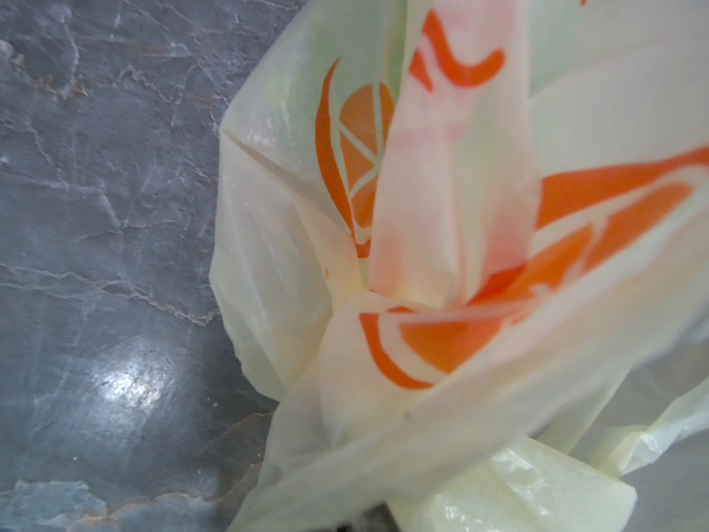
Estimate how far from the lens the point at <93, 24> is. [cm] Round it.
9
Estimate how far from the lens the point at <74, 364> is. [cm] Round it.
9
Estimate how far from the lens the point at <230, 56> is. [cm] Round it.
11
